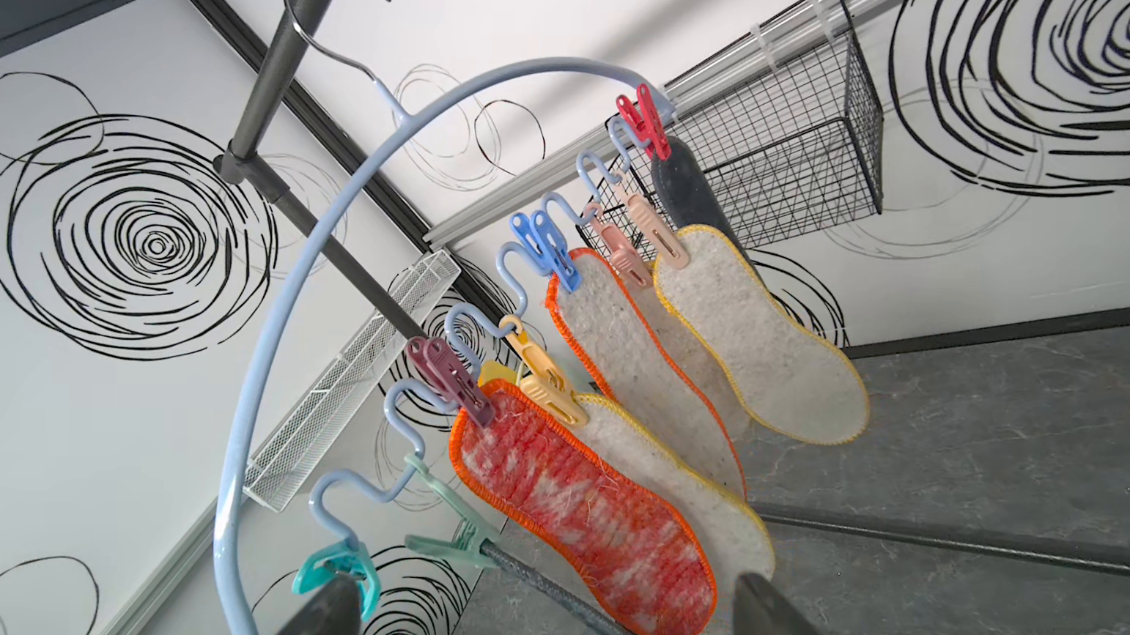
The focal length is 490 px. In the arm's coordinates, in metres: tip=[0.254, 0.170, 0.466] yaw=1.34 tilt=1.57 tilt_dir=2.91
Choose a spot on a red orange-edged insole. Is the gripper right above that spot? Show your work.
Red orange-edged insole: at (623, 536)
Going straight down, the gripper lands: below the picture
Offset right in the picture ≈ -0.057 m
Offset up in the picture ≈ 0.121 m
Picture right, in the arm's axes = (cos(yaw), sin(yaw)) = (cos(1.34), sin(1.34)) = (0.229, 0.973)
Picture up, in the arm's axes = (-sin(yaw), cos(yaw)) = (-0.973, 0.229)
Move = offset right · picture right + offset up · picture up = -0.057 · (0.229, 0.973) + 0.121 · (-0.973, 0.229) = (-0.131, -0.028) m
New position = tip + move = (0.254, 0.170) + (-0.131, -0.028) = (0.123, 0.142) m
Distance to move = √((-0.131)² + (-0.028)²) = 0.134 m
Lined up (within 0.02 m)? 0.134 ≥ 0.02, so no
